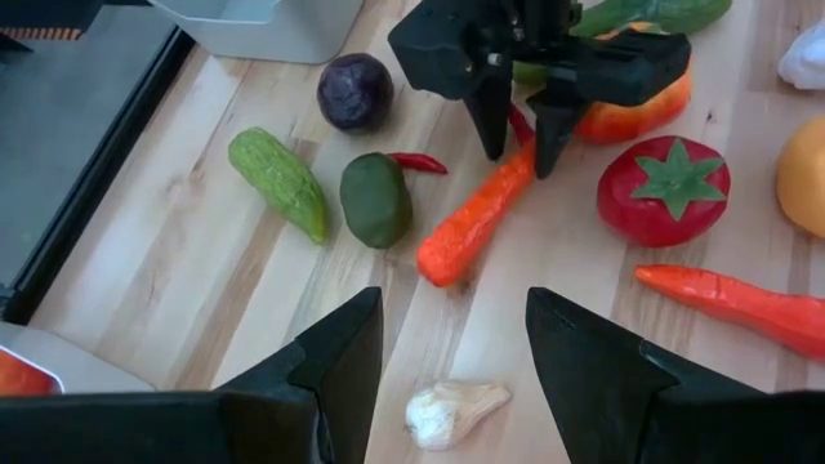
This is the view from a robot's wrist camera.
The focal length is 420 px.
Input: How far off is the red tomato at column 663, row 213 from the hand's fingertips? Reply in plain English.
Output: Right now, the red tomato at column 663, row 213 is 175 mm from the gripper tips.
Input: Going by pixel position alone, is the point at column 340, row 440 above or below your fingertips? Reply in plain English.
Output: The point at column 340, row 440 appears below the fingertips in the image.
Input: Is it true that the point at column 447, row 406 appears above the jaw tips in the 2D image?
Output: No.
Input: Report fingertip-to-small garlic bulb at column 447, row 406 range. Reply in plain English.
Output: Distance from the claw tips to the small garlic bulb at column 447, row 406 is estimated at 155 mm.
